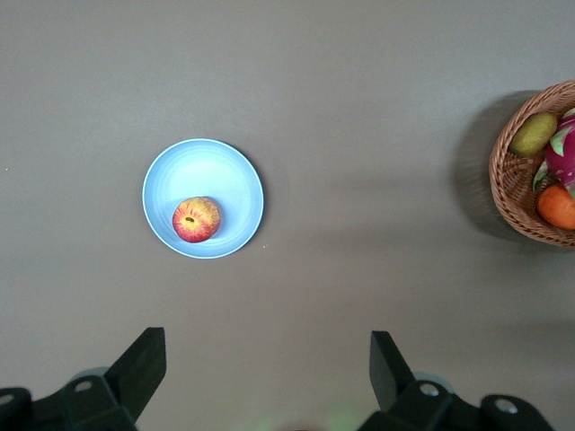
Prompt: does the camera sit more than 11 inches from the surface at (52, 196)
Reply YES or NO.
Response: YES

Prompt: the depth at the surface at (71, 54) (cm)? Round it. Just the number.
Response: 55

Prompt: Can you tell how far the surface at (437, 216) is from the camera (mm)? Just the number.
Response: 601

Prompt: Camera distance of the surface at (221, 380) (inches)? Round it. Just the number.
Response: 26

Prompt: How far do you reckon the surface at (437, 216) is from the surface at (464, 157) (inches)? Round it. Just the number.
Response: 4

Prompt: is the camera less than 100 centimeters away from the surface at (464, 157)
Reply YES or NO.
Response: YES

